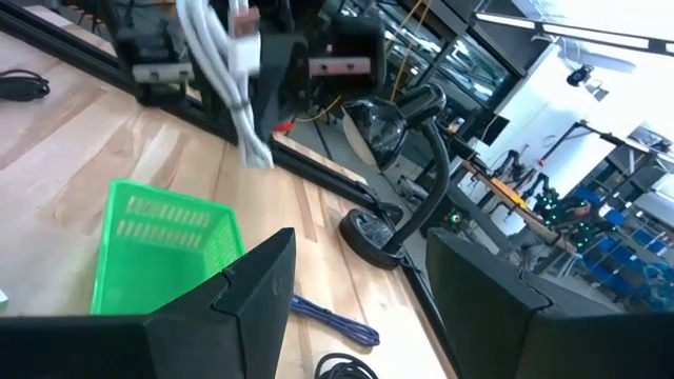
(1) Would the gripper still be short of the green bin near (172, 241) after advancing 3.6in in the direction it points?
Solution: yep
(2) side-to-side offset of the green bin near (172, 241) from fingertips
Solution: 6.8in left
